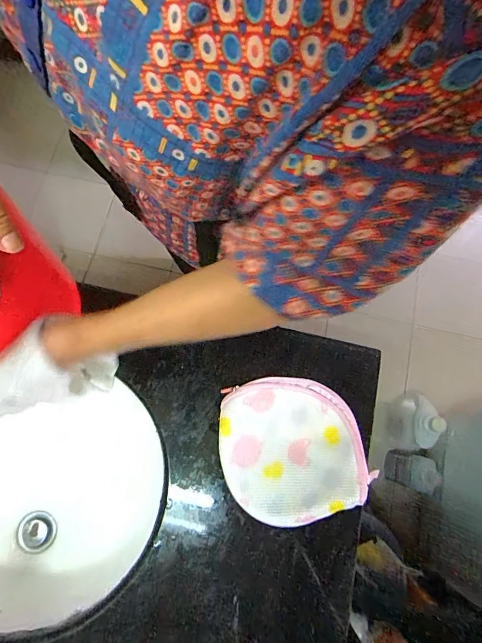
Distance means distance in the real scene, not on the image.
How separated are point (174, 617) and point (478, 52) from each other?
0.56 meters

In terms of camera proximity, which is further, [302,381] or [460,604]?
[460,604]

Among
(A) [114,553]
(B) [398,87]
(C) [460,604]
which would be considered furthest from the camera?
(C) [460,604]

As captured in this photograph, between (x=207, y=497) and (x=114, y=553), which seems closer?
(x=207, y=497)

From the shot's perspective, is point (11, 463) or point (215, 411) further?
point (11, 463)

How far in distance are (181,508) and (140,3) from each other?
1.629 feet

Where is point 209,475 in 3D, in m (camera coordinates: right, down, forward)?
(-0.042, 0.205, 0.486)

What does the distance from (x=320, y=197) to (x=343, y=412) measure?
36.3 cm

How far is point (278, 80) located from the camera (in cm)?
15.6

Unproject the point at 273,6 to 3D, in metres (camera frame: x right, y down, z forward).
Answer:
(0.012, -0.115, 0.134)

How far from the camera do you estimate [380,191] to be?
0.17 m

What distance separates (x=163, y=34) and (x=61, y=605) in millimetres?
719

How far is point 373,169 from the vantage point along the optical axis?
16.4 cm

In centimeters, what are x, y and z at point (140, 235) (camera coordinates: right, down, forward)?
(-38.2, -32.8, 139.7)

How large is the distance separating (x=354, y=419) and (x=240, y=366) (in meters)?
0.17

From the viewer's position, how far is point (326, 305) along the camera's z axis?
262mm

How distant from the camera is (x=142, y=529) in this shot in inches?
22.84

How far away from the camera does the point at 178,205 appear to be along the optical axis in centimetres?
29.4

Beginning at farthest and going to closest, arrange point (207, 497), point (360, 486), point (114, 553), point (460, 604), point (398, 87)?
point (460, 604)
point (114, 553)
point (207, 497)
point (360, 486)
point (398, 87)

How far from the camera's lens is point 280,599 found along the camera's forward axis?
453 millimetres

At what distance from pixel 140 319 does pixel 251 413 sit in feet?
0.68

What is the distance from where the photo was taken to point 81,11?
0.631 ft

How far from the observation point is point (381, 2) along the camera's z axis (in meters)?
0.11
